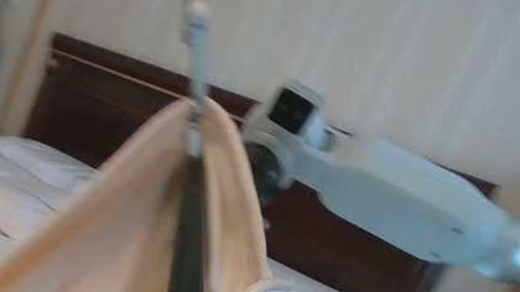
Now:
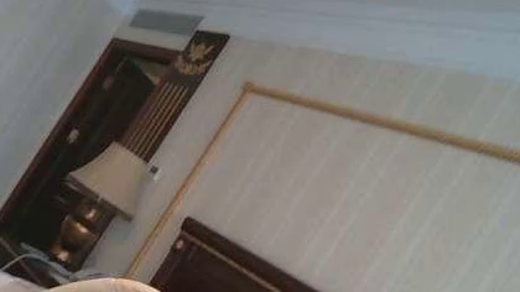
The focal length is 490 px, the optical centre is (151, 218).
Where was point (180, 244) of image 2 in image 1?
[55, 63]
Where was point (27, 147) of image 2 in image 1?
out of view
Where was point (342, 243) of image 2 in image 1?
[207, 28]
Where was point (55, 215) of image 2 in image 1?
out of view
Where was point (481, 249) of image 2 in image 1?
[326, 8]
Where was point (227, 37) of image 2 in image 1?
out of view
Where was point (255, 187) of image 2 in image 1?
out of view
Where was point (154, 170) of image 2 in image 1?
out of view
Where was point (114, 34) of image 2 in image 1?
out of view
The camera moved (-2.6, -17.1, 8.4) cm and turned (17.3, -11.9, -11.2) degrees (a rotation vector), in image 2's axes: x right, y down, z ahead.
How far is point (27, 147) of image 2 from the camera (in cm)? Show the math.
Same point in image 1: out of view, so can't triangulate
Depth ≈ 370.3 cm
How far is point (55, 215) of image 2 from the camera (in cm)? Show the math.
Same point in image 1: out of view, so can't triangulate
Depth ≈ 375.7 cm
